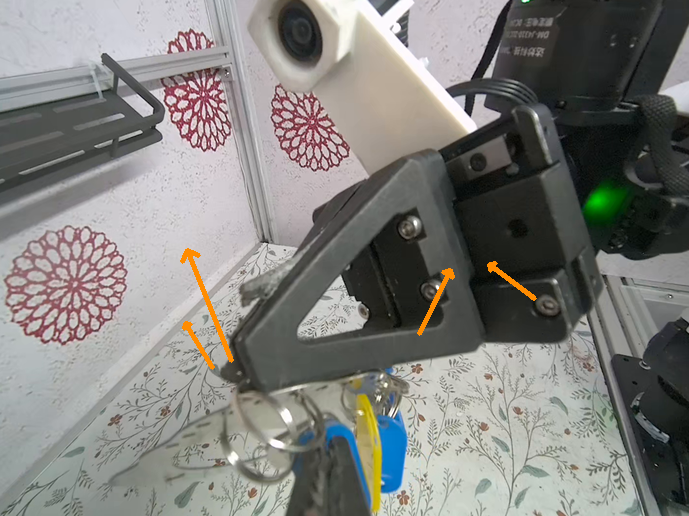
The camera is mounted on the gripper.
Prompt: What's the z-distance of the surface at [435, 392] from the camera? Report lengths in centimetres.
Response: Approximately 48.9 cm

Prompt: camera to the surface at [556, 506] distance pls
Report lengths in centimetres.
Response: Approximately 37.2 cm

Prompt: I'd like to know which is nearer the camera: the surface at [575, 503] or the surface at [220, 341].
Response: The surface at [575, 503]

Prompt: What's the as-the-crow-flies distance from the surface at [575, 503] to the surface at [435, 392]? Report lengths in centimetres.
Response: Approximately 18.3 cm

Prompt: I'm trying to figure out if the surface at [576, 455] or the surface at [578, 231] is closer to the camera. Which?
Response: The surface at [578, 231]

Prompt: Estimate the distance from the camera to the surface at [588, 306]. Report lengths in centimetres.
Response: Approximately 10.6 cm

